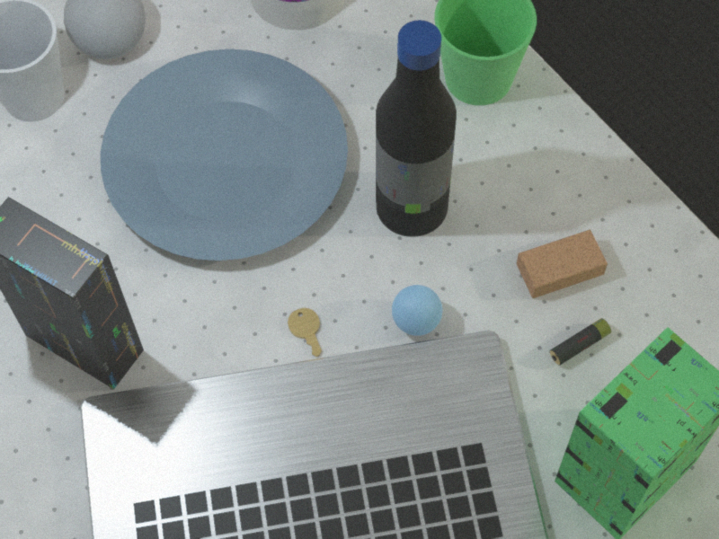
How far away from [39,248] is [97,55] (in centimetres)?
29.3

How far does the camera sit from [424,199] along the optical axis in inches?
42.83

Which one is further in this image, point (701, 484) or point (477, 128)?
point (477, 128)

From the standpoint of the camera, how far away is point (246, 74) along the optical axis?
3.936 ft

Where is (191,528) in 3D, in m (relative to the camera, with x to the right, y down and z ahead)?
(-0.123, 0.190, 1.019)

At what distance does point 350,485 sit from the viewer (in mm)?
1032

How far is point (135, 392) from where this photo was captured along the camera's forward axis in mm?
1069

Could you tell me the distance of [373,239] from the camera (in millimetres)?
1140

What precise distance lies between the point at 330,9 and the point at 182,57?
138 mm

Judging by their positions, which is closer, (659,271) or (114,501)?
(114,501)

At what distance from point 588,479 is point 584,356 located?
0.437ft

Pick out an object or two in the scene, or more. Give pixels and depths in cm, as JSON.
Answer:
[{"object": "key", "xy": [306, 327], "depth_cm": 110.1}, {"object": "battery", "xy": [581, 341], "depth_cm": 108.1}]

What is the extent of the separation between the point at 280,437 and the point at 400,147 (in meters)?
0.23

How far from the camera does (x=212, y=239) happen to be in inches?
44.40

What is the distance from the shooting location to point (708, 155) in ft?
7.08

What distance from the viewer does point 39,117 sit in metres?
1.19

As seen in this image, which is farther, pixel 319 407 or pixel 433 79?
pixel 319 407

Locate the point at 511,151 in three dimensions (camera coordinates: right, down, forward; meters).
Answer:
(0.129, -0.100, 1.177)
